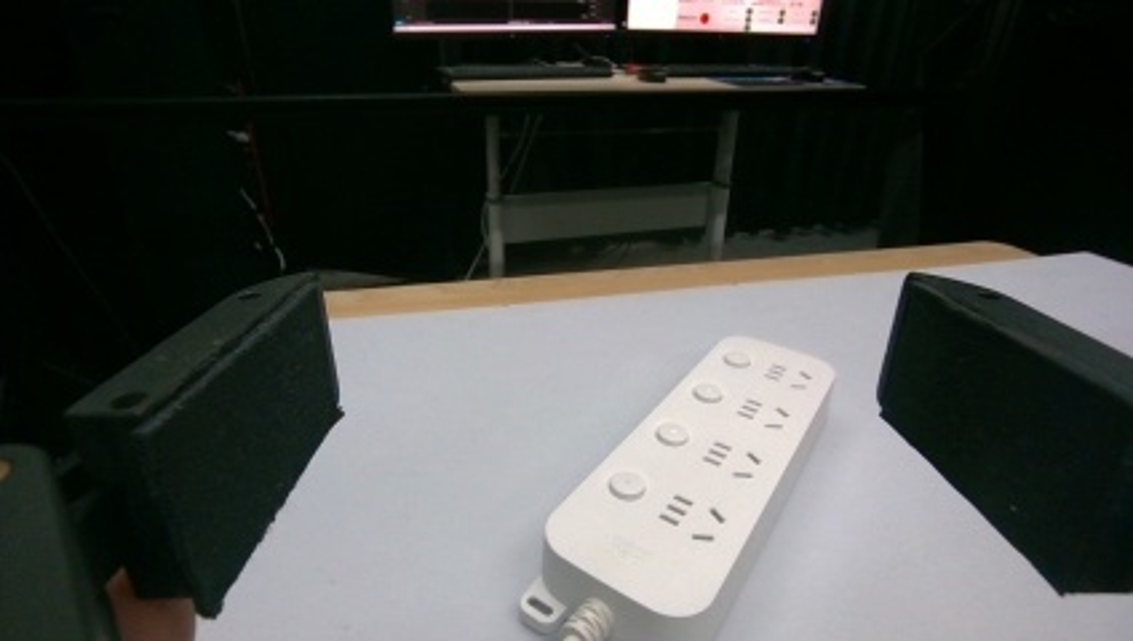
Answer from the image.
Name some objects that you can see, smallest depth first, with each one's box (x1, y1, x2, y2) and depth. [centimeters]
1. white power strip: [521, 337, 836, 641]; 22.1 cm
2. white desk: [198, 254, 1133, 641]; 27.2 cm
3. black keyboard: [438, 64, 612, 83]; 149.2 cm
4. black keyboard: [652, 64, 810, 77]; 161.7 cm
5. white desk: [452, 72, 860, 278]; 206.2 cm

